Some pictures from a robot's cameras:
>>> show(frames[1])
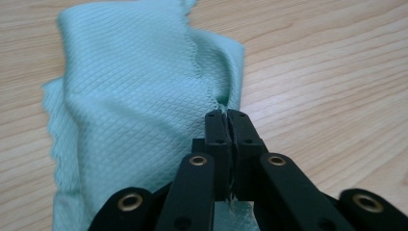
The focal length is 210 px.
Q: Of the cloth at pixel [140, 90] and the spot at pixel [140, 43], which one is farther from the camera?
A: The spot at pixel [140, 43].
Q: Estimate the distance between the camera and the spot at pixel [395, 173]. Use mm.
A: 112 millimetres.
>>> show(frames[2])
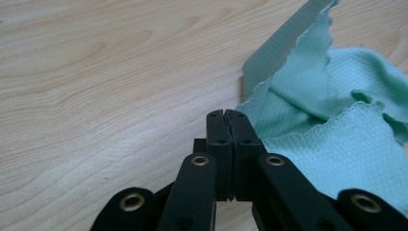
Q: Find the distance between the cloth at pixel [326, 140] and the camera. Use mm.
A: 149 millimetres.
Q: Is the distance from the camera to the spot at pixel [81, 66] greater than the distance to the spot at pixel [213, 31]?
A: No.
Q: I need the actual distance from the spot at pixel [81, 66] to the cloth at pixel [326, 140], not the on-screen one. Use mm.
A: 199 millimetres.
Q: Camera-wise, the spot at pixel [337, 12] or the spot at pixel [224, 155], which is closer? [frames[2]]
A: The spot at pixel [224, 155].
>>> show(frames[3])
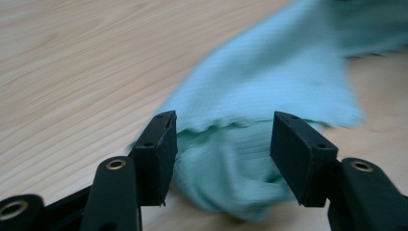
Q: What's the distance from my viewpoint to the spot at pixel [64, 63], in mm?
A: 176 millimetres.
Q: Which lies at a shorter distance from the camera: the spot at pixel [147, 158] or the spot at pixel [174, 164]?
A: The spot at pixel [147, 158].
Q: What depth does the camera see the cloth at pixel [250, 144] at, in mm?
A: 107 millimetres.
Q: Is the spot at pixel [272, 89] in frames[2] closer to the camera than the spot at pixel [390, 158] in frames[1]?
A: No.
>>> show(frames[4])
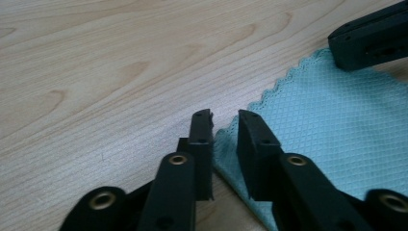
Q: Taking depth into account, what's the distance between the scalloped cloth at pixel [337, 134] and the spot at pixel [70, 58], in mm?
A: 162 millimetres.
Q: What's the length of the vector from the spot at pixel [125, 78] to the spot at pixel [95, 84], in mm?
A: 17 millimetres.
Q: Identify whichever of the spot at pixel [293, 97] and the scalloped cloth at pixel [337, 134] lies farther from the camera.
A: The spot at pixel [293, 97].
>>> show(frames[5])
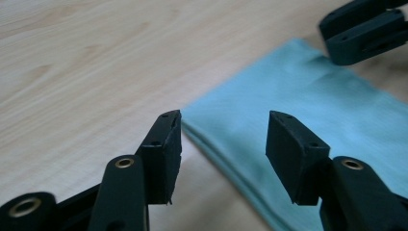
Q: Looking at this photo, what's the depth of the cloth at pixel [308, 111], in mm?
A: 143 millimetres.
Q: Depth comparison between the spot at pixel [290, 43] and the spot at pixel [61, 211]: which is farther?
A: The spot at pixel [290, 43].
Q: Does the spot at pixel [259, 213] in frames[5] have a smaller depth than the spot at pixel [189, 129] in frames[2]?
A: Yes.
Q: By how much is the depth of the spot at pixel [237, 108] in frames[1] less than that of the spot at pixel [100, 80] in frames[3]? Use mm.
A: 44 millimetres.
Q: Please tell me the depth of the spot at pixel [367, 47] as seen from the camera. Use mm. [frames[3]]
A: 165 millimetres.
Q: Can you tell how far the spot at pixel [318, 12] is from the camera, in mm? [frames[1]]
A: 177 millimetres.
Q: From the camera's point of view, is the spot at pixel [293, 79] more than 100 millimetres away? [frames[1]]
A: Yes.
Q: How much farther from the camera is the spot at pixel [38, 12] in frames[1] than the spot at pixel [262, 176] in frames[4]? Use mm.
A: 95 millimetres.
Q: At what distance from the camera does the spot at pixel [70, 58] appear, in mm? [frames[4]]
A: 131 millimetres.
